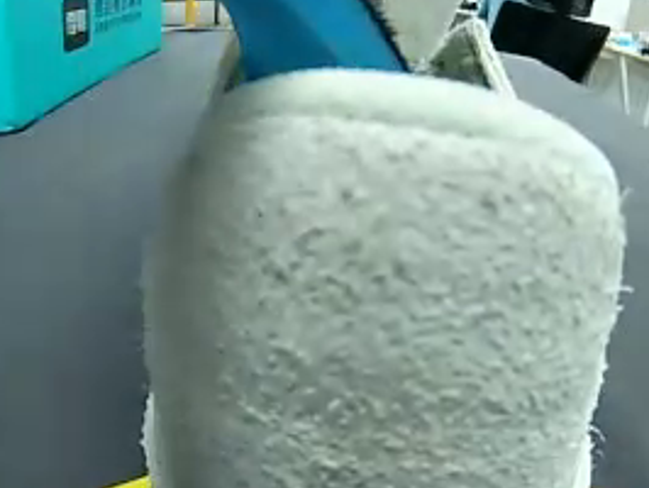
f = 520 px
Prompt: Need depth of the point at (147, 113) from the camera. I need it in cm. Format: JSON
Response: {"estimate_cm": 41.3}

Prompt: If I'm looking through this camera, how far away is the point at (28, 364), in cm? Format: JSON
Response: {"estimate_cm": 16.2}

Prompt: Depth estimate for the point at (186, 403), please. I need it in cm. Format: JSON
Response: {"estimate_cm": 5.4}

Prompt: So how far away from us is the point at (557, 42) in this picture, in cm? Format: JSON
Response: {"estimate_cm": 166.7}

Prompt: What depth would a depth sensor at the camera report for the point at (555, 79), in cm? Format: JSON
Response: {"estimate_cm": 76.7}

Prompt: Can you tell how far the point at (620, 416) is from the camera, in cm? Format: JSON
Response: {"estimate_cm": 15.7}

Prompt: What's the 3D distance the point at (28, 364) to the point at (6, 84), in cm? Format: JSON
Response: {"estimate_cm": 30.2}

